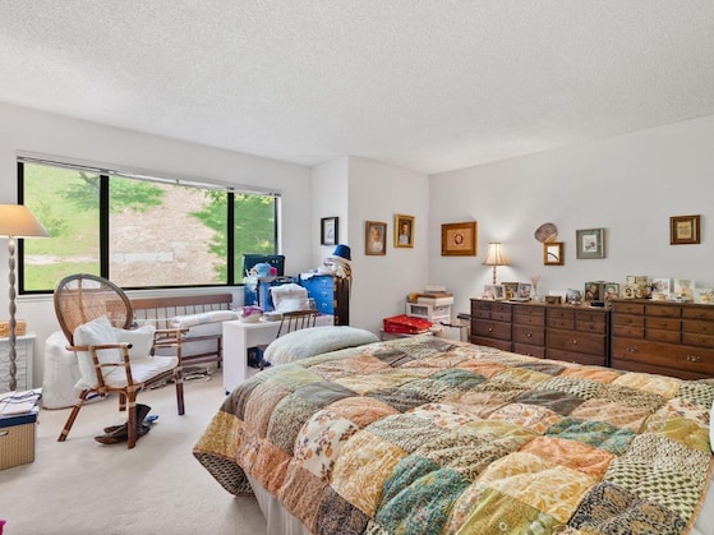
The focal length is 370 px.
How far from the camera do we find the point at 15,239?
344cm

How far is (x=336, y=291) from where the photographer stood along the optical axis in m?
4.50

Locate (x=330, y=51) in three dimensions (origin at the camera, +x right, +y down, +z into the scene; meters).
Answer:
(-0.17, -1.42, 2.42)

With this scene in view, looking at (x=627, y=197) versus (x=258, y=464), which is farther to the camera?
(x=627, y=197)

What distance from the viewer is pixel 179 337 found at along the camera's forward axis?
330 cm

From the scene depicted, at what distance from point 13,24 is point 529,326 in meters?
4.88

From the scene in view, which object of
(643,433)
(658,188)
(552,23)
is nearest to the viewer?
(643,433)

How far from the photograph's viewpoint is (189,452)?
2.55m

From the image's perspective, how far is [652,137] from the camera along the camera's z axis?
144 inches

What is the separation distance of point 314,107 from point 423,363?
2.46 metres

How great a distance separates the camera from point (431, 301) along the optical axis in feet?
17.0

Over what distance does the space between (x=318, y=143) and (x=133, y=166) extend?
2.03 metres

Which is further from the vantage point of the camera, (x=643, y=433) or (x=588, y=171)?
(x=588, y=171)

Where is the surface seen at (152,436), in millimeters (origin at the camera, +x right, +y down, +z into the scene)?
(-1509, 1248, 2784)

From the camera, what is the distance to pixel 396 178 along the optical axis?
17.7 ft

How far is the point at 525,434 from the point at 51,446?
122 inches

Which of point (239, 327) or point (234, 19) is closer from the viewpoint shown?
point (234, 19)

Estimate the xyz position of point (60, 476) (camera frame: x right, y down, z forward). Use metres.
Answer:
(-1.76, 1.25, 2.26)

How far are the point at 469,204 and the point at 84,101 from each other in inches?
177

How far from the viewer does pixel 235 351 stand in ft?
11.4

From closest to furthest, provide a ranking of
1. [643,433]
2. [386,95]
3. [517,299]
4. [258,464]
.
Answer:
[643,433]
[258,464]
[386,95]
[517,299]

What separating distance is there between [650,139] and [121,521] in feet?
17.1

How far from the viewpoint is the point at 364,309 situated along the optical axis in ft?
16.3
